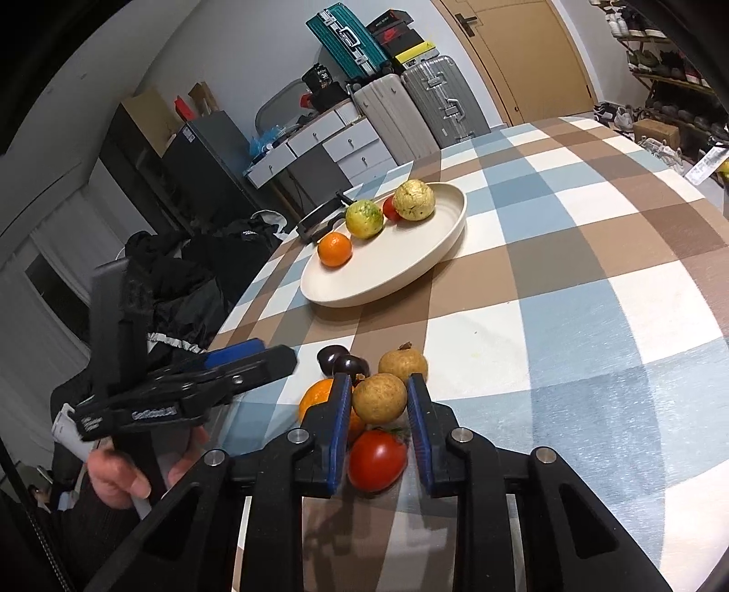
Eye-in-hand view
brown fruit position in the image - column 381, row 398
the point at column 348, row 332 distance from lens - 23.4 centimetres
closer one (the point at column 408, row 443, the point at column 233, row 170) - the point at column 408, row 443
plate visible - yes
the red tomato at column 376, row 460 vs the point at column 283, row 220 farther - the point at column 283, row 220
